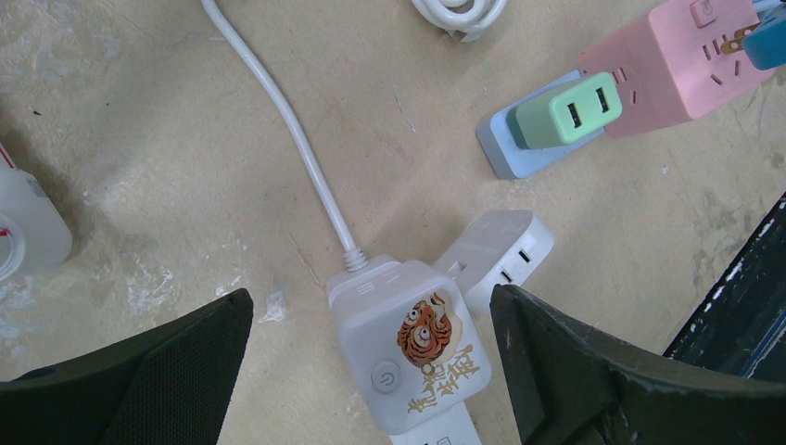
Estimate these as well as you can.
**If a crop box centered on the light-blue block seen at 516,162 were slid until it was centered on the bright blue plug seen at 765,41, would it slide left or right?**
right

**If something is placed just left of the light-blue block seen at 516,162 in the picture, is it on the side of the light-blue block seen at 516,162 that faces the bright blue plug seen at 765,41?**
no

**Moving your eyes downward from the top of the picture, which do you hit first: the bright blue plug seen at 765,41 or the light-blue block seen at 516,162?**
the bright blue plug

